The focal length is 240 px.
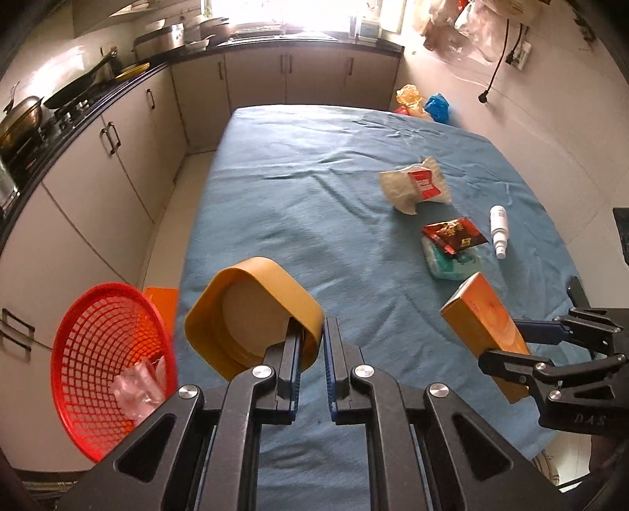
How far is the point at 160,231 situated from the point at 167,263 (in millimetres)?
235

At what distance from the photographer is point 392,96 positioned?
1.283 meters

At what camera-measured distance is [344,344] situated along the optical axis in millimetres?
98

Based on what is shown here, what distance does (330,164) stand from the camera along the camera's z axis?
0.338m

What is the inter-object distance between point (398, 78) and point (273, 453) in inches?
68.78

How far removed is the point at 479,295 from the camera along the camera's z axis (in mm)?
143

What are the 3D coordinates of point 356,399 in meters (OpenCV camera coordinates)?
(0.014, 0.046, 0.070)

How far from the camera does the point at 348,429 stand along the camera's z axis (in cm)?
15.9

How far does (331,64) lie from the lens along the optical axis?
1096 mm

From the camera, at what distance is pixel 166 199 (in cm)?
122.3

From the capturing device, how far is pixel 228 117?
4.402 ft

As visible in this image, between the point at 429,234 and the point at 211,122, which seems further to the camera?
the point at 211,122

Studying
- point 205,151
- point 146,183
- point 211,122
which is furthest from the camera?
point 205,151

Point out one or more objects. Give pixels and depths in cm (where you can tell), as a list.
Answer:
- teal tissue pack [452, 263]: 23.4 cm
- yellow tape roll [252, 311]: 13.1 cm
- red label [426, 184]: 28.4 cm
- red snack wrapper [452, 234]: 22.7 cm
- white spray bottle [499, 230]: 26.9 cm
- red mesh basket [106, 362]

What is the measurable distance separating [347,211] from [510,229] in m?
0.296

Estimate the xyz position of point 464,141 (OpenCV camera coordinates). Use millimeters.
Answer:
(381, -304, 466)

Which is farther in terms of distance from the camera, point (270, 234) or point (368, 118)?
point (368, 118)

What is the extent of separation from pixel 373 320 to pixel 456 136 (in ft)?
1.789
